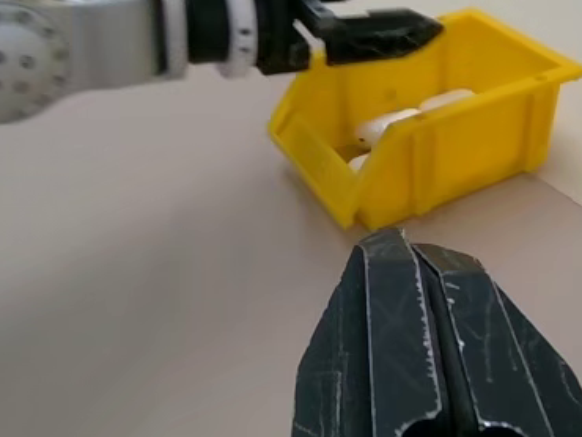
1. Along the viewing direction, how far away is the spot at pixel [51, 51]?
approximately 27.9 cm
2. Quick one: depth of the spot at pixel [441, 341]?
approximately 6.6 cm
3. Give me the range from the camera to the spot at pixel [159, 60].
approximately 31.1 cm
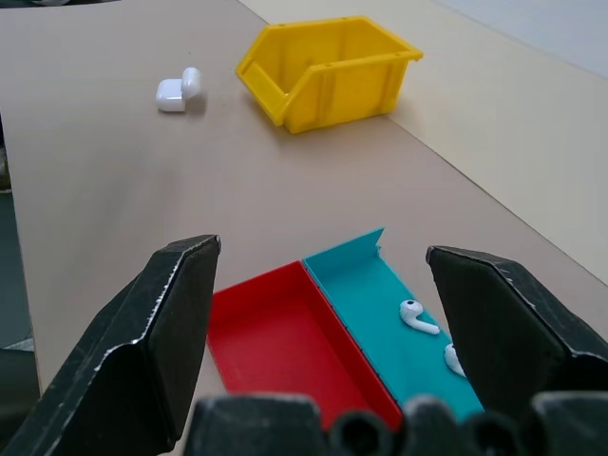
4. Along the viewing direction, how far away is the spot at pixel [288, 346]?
approximately 23.8 cm
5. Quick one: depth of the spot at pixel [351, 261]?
approximately 28.3 cm
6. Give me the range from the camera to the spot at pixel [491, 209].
approximately 33.8 cm
